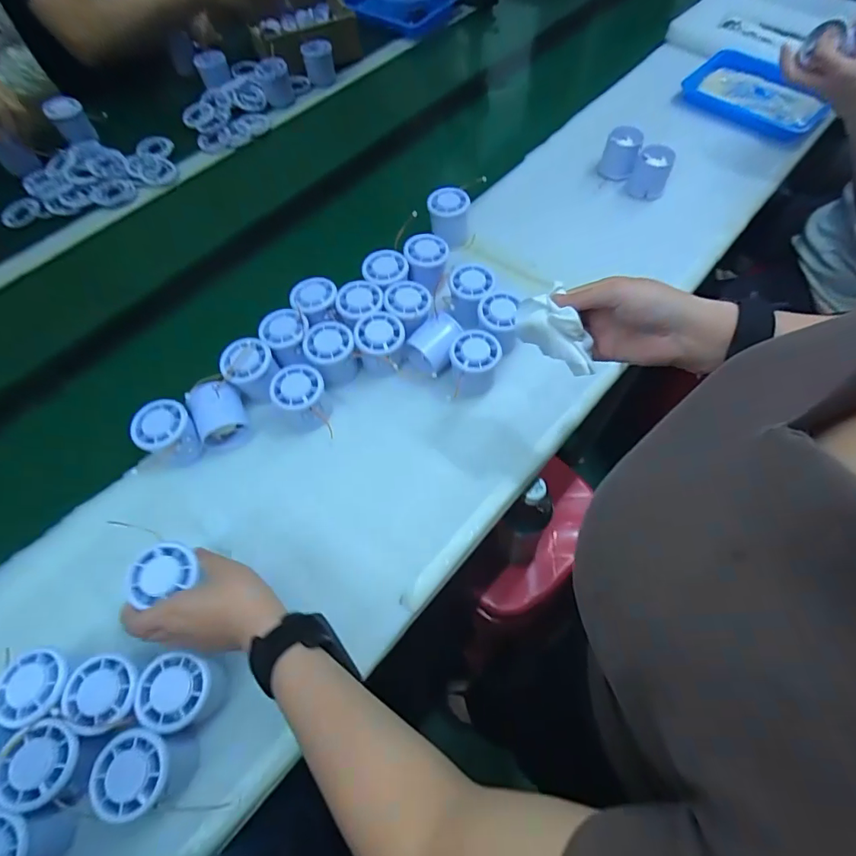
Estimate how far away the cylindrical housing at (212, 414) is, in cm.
51.8
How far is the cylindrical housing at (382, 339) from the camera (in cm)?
55.1
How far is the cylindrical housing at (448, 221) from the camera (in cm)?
65.7
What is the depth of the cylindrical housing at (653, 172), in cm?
70.6
